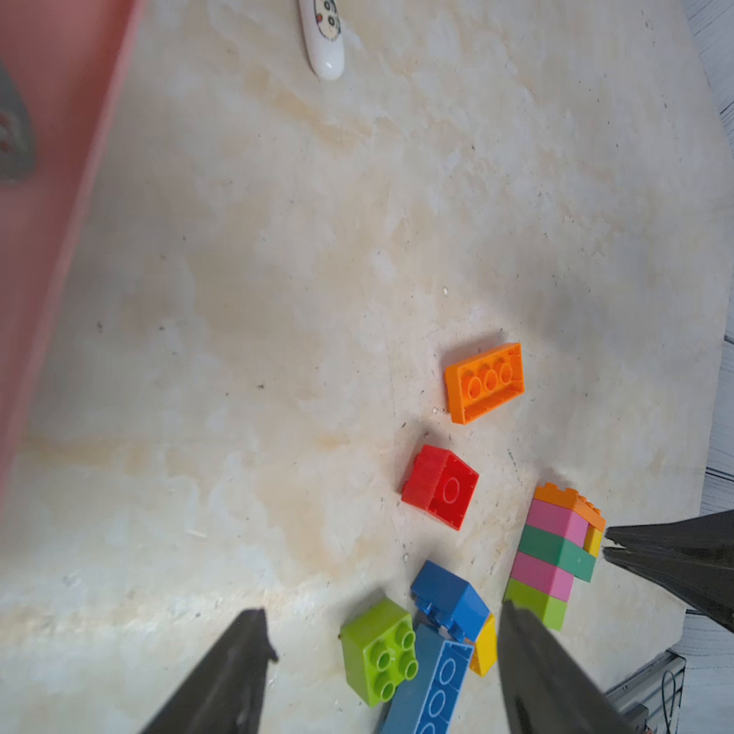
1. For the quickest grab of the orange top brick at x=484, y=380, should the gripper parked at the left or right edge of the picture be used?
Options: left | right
right
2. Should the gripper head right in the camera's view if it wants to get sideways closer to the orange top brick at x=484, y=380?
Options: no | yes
yes
